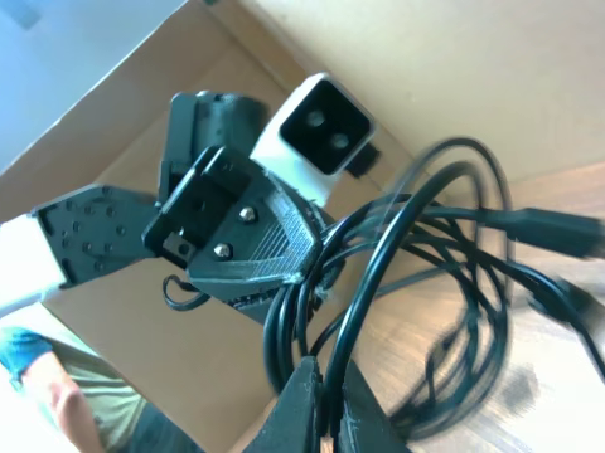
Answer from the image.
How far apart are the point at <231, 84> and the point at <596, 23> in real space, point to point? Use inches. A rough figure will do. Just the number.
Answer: 28
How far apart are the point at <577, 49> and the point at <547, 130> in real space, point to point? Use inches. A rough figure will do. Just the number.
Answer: 6
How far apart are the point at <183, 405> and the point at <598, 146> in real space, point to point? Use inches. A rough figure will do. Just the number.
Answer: 35
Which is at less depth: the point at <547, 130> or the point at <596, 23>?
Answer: point at <596, 23>
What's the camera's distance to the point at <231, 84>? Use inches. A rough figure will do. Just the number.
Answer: 37
